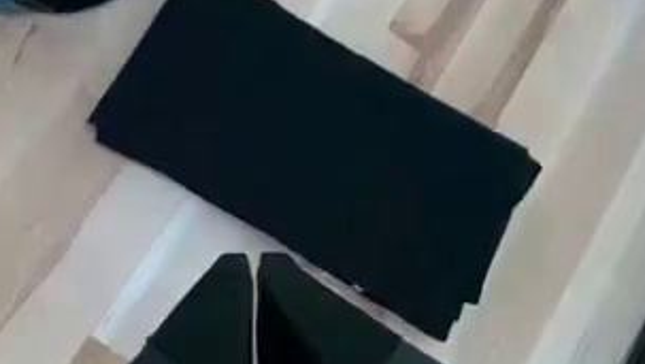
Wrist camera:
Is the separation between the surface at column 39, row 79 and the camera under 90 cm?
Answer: Yes.
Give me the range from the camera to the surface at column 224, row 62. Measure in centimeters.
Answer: About 39.0 cm.
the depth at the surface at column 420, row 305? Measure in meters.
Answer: About 0.410 m.
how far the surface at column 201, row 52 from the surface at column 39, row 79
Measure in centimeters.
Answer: About 9.2 cm.
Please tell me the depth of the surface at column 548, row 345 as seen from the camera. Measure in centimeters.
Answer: About 44.3 cm.
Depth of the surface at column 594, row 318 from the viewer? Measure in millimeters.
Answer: About 457 mm.
